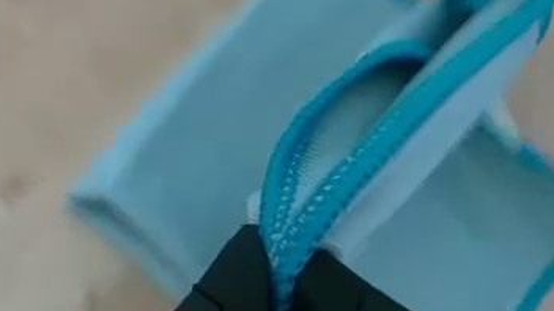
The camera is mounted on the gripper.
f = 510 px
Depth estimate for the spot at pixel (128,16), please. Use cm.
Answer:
The spot at pixel (128,16) sits 21.8cm from the camera.
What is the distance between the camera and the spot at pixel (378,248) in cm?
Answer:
The distance from the camera to the spot at pixel (378,248) comes out to 22.2cm.
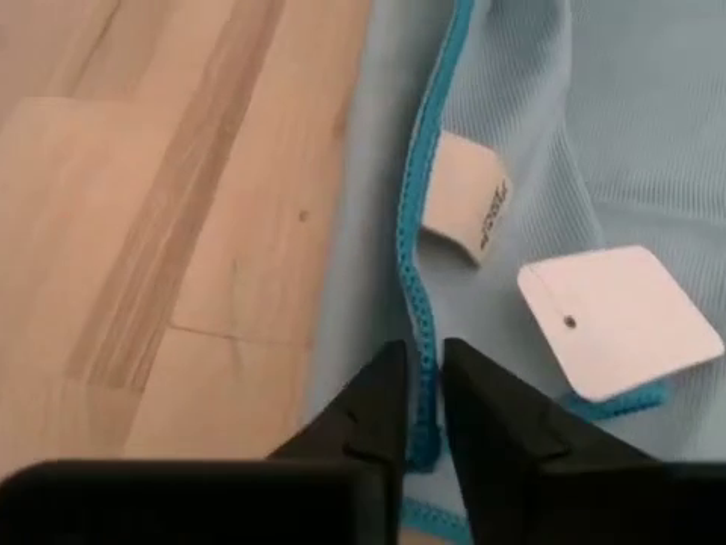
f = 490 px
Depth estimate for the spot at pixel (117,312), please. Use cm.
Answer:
The spot at pixel (117,312) sits 15.4cm from the camera.
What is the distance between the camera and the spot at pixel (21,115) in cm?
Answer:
The distance from the camera to the spot at pixel (21,115) comes out to 19.2cm.
